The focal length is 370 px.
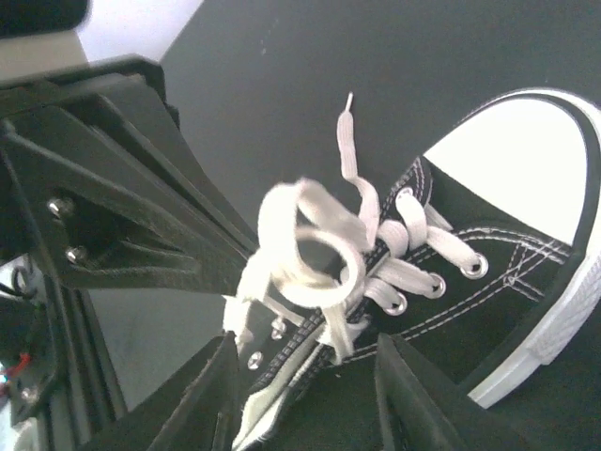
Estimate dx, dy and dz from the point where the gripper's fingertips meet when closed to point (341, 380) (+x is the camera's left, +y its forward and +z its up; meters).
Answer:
(-0.016, 0.057, -0.030)

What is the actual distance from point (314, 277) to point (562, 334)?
0.297 ft

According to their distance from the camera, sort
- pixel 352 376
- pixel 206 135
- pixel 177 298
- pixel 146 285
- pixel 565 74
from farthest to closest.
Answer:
pixel 206 135 → pixel 177 298 → pixel 565 74 → pixel 352 376 → pixel 146 285

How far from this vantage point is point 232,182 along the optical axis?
1.012ft

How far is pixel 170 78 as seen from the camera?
20.20 inches

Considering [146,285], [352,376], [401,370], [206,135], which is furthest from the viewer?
[206,135]

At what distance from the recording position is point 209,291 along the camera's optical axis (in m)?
0.120

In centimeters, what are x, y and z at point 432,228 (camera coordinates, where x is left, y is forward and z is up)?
(-5.2, 14.1, -0.1)

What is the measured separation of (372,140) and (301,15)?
0.205 m

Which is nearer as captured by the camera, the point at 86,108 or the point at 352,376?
the point at 86,108

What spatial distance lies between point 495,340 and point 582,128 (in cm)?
8.0

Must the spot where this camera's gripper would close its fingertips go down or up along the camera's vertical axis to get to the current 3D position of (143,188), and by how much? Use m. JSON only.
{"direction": "up", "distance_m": 0.045}

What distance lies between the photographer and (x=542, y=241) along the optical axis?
0.123 meters

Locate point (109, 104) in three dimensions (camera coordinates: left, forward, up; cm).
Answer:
(6.1, 12.0, 4.0)

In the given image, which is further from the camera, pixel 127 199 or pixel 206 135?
pixel 206 135

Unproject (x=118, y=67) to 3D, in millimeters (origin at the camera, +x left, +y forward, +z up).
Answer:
(71, 145, 64)

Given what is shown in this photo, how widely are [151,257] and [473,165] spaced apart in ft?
0.417

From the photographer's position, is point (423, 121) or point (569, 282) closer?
point (569, 282)

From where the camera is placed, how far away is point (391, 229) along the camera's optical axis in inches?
5.72

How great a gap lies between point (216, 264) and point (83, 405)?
26.5cm

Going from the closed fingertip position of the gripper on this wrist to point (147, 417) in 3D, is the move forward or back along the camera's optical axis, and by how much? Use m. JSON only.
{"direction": "back", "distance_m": 0.040}

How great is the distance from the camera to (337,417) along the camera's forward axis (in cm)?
14.8

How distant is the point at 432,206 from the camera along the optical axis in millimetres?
145

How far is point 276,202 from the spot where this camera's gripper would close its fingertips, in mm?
43

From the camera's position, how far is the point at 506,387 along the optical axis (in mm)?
127

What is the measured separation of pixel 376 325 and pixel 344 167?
0.114m

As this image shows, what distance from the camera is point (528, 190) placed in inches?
5.14
